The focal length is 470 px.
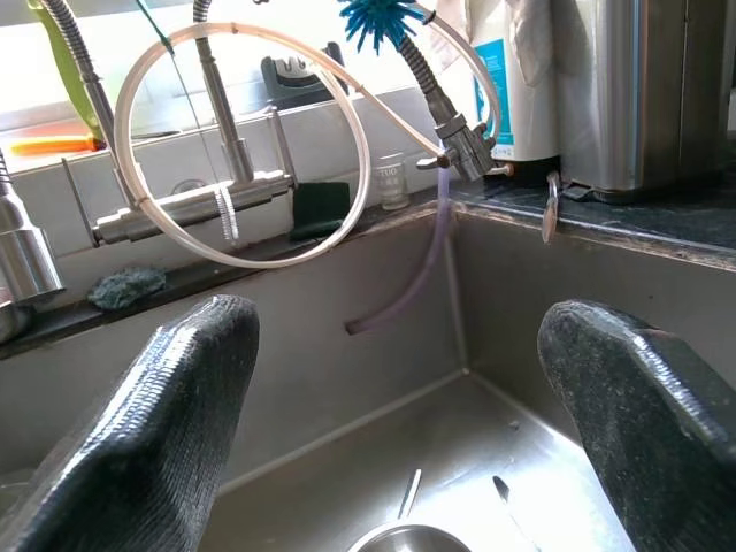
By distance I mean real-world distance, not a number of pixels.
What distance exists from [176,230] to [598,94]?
0.378m

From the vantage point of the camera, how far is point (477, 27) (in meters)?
0.477

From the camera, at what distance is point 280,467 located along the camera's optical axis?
0.507 m

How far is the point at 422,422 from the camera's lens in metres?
0.531

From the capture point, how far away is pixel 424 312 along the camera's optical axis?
1.811 ft

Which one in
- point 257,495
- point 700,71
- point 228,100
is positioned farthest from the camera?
point 257,495

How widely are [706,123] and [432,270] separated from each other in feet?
0.947

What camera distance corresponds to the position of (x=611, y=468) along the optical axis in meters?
0.076

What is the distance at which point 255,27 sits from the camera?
0.404 metres

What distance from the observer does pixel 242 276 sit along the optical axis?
44.3 cm

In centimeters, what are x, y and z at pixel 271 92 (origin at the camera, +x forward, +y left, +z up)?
(52.5, 11.6, 21.0)

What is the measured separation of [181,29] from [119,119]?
9.3cm

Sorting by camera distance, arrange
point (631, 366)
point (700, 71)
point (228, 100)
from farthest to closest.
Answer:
1. point (228, 100)
2. point (700, 71)
3. point (631, 366)

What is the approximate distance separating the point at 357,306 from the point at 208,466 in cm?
43.8

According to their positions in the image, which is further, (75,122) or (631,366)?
(75,122)

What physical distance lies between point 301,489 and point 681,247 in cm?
40.7

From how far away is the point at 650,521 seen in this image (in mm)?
67

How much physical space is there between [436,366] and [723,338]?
1.086ft

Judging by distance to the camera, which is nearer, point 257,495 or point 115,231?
point 115,231

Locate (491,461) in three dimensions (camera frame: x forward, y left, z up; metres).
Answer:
(0.461, -0.120, -0.188)

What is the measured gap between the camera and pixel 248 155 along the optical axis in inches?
17.36

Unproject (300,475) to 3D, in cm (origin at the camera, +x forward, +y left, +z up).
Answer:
(49.3, 7.7, -21.6)

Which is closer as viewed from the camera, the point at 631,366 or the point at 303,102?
the point at 631,366
